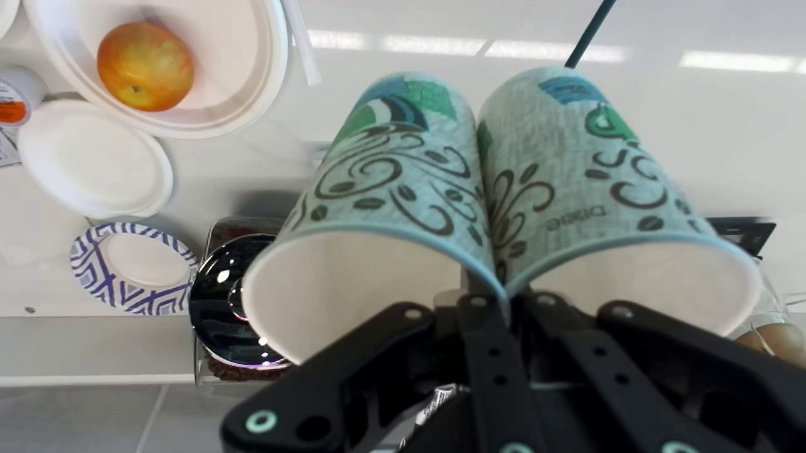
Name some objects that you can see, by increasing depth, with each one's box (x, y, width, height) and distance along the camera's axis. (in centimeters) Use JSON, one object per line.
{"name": "red yellow apple", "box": [97, 22, 98, 90], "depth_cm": 40.2}
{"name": "white orange pill bottle", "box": [0, 67, 47, 60], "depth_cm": 42.9}
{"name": "large white paper plate", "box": [25, 0, 263, 139], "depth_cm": 45.0}
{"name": "small white paper plate", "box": [18, 100, 155, 119], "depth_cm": 51.9}
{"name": "blue patterned paper bowl", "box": [71, 222, 128, 94], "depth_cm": 60.1}

